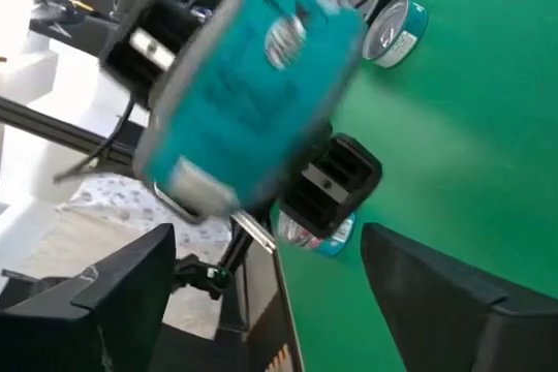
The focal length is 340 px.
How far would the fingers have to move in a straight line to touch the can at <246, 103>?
5 centimeters from the fingertips.
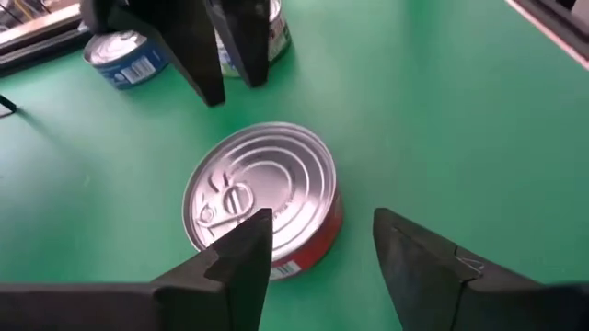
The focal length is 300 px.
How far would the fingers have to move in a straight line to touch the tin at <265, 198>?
5 centimeters from the fingertips.
